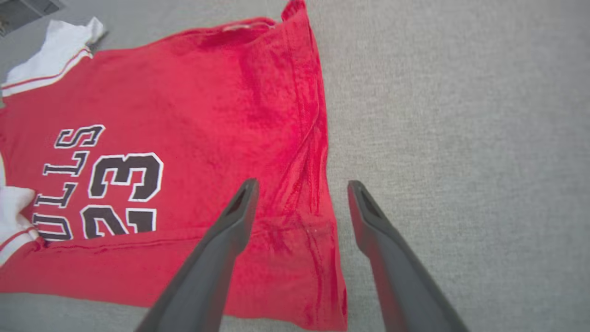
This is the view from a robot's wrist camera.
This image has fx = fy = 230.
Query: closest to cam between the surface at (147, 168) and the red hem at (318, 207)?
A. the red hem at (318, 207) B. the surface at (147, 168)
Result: A
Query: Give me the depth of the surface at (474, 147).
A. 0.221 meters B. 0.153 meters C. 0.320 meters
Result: B
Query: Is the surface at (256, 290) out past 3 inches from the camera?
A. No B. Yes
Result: B
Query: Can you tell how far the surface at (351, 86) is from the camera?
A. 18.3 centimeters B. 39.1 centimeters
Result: A
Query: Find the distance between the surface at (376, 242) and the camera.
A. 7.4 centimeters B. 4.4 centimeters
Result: A
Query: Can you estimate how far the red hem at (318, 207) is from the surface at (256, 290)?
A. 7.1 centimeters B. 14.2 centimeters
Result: A
